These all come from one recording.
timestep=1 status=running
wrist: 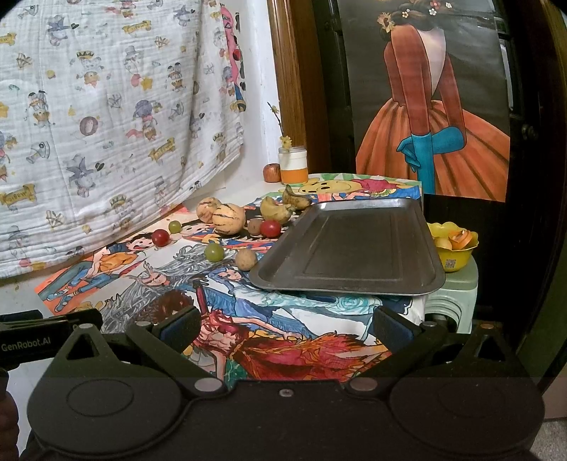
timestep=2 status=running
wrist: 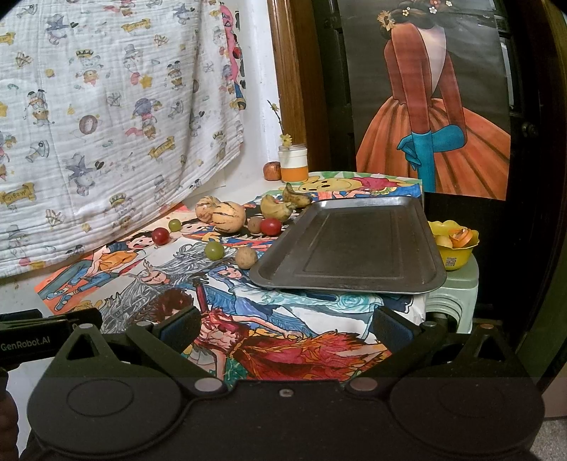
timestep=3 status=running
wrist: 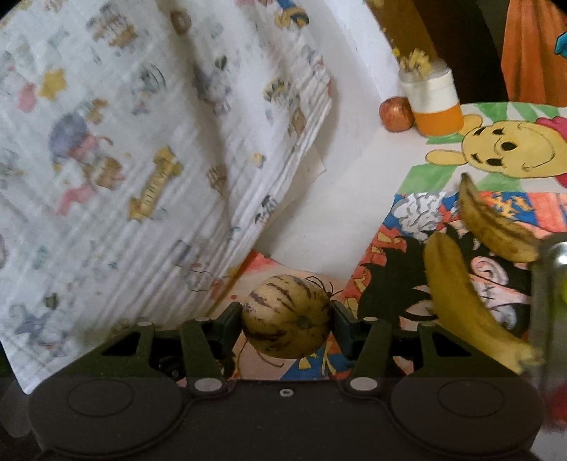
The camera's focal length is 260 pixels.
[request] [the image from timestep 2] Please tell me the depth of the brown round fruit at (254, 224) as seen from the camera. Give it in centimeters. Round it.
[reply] 41 cm
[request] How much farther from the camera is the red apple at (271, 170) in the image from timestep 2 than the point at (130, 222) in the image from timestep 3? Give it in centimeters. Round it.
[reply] 58 cm
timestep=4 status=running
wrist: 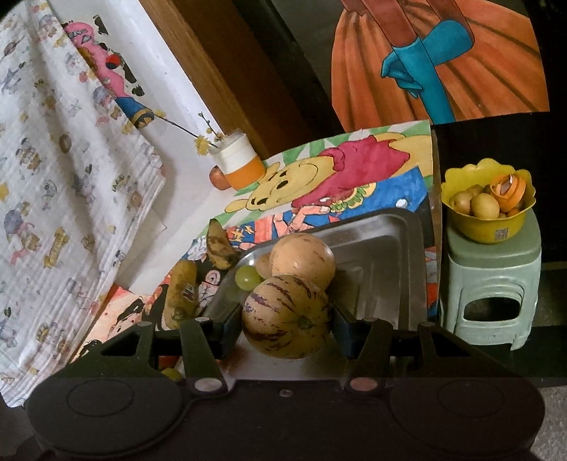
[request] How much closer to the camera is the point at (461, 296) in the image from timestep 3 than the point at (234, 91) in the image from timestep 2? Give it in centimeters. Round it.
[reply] 53 cm
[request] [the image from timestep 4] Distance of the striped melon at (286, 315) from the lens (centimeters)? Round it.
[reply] 11 cm
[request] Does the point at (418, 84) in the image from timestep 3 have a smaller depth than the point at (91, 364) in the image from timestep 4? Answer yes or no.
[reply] no
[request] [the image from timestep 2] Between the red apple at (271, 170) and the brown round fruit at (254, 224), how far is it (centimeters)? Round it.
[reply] 42 cm
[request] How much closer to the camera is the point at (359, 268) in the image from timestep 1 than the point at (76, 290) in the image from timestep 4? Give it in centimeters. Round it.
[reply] 5 cm
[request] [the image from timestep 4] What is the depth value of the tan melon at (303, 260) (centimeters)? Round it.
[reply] 18 cm
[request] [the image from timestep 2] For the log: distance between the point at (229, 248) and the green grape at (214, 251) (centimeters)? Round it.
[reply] 4 cm
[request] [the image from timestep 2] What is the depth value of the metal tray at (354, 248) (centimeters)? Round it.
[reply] 34 cm
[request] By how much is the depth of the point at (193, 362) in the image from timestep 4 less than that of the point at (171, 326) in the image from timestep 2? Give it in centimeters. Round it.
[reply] 3 cm
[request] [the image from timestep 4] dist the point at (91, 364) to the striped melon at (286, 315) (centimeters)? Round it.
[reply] 8 cm
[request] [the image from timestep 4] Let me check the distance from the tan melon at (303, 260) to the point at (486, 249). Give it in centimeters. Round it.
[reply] 46 cm
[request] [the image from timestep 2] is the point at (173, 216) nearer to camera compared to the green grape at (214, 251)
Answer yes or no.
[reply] no
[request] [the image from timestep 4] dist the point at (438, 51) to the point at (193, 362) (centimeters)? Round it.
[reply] 68 cm
